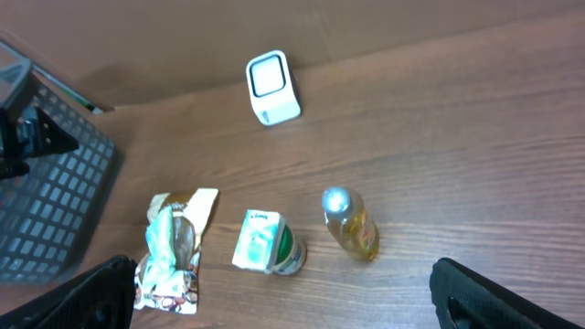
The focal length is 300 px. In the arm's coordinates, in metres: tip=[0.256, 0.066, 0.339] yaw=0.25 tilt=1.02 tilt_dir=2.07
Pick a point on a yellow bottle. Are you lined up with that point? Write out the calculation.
Yellow bottle: at (352, 228)
Spot straight below the gripper: (390, 323)
Error right in the image ≈ -0.017 m
Error up in the image ≈ 0.090 m
Image right, in the arm's axes = (cos(yaw), sin(yaw)) = (cos(0.25), sin(0.25)) = (0.969, 0.247)
Image up, in the arm's axes = (-sin(yaw), cos(yaw)) = (-0.247, 0.969)
Move = error right · image right + error up · image up = -0.017 · (0.969, 0.247) + 0.090 · (-0.247, 0.969) = (-0.039, 0.083) m
Target = tip + move = (0.256, 0.066) + (-0.039, 0.083) = (0.217, 0.149) m
Distance to move = √((-0.039)² + 0.083²) = 0.092 m
Lined up (within 0.02 m)? 0.092 ≥ 0.02, so no
